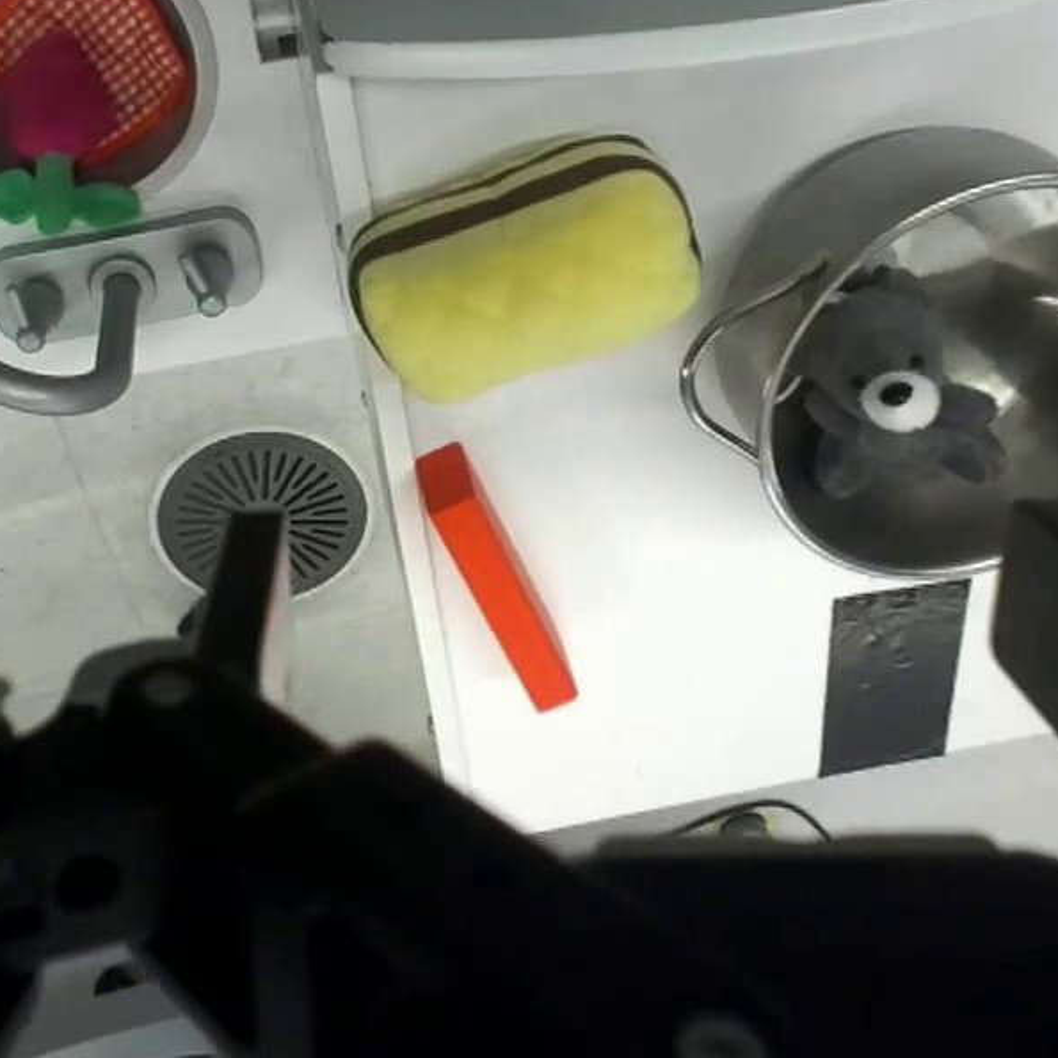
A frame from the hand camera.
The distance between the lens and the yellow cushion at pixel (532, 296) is 31.5 cm.
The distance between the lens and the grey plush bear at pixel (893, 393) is 35.8 cm.
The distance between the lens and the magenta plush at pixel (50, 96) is 71.1 cm.
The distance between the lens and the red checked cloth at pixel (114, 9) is 70.6 cm.
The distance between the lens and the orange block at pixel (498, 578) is 38.7 cm.
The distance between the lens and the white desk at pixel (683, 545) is 42.8 cm.
